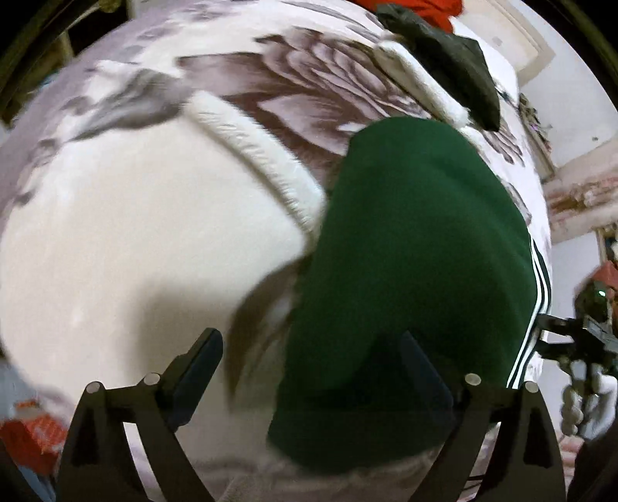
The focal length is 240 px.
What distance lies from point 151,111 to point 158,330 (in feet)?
0.701

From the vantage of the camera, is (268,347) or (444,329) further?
(268,347)

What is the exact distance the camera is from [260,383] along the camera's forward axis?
0.160 metres

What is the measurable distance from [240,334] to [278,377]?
4.4 cm

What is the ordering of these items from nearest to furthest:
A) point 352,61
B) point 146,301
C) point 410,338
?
point 410,338 → point 146,301 → point 352,61

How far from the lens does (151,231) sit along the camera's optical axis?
0.154 metres

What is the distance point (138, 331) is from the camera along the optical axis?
0.467ft

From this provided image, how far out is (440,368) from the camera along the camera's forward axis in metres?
0.073

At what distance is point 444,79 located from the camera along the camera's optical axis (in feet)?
0.841

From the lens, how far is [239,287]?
167 mm

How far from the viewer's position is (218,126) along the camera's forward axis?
16.6cm

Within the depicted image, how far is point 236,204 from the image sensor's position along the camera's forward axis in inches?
6.89

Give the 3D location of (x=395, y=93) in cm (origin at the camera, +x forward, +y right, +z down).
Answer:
(28.5, 13.7, -26.7)

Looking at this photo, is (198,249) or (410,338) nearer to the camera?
(410,338)

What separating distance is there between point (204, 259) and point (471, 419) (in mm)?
179

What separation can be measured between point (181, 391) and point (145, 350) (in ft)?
0.365

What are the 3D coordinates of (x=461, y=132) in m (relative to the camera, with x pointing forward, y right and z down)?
(0.314, 0.277, -0.235)
